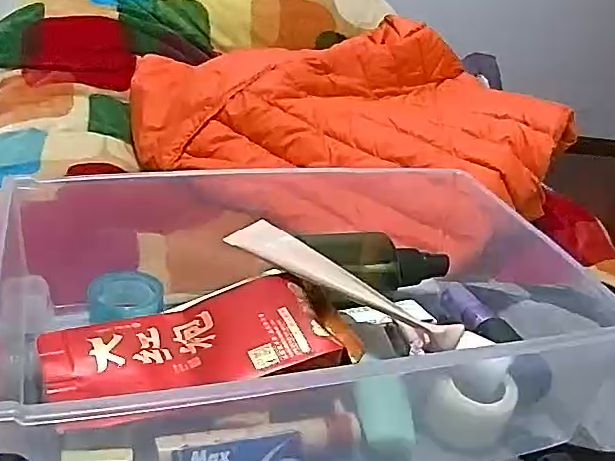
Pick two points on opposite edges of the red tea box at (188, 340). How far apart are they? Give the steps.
Real span ≈ 12.2 cm
Opposite edges: (37, 370), (319, 316)
Span in pixels = √((319 - 37)² + (370 - 316)²) = 287 px
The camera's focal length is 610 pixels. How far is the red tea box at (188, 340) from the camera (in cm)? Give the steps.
Depth = focal length · real span / span in pixels = 610 · 12.2 / 287 = 25.9 cm
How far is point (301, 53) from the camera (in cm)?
66.7
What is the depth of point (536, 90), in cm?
208.7
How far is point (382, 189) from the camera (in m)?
0.339
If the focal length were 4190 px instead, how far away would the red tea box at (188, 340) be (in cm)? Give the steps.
Depth = focal length · real span / span in pixels = 4190 · 12.2 / 287 = 178.1 cm
